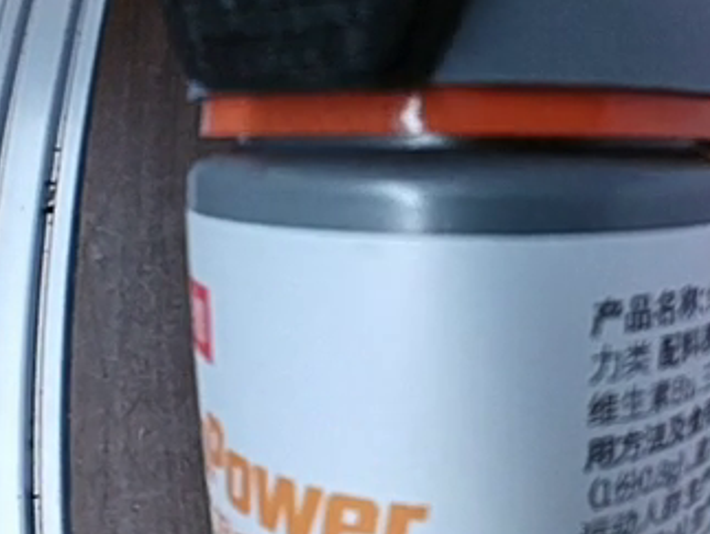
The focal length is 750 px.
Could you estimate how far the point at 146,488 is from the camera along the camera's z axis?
11.69 inches

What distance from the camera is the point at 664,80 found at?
0.167 ft

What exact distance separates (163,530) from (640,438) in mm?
279

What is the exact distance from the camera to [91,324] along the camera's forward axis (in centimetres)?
31.4

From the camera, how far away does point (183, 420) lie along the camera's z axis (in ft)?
1.003

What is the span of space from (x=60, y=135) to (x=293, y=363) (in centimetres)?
32.1

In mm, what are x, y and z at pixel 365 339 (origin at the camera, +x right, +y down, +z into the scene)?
(1, 5, 51)

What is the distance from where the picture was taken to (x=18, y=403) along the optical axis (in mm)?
302

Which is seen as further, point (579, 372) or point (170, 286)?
point (170, 286)

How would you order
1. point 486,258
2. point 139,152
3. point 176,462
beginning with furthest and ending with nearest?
point 139,152
point 176,462
point 486,258

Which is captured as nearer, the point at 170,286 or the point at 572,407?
the point at 572,407

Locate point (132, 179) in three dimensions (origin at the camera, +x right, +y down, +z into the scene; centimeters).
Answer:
(-10.3, -3.8, 33.3)

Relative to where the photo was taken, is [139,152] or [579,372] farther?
[139,152]

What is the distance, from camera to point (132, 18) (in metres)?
0.355

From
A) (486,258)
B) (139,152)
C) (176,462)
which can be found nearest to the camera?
(486,258)

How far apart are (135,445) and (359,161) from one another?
0.916 feet

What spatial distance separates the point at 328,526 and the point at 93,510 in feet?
0.902

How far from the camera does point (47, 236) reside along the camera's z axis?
0.323 meters

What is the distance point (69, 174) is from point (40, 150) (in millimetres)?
20

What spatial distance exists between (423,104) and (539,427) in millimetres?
24

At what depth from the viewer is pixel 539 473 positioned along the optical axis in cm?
5.1

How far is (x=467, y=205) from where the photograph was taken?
0.048 m

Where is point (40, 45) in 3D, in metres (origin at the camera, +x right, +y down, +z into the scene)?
(-0.163, -0.107, 0.347)
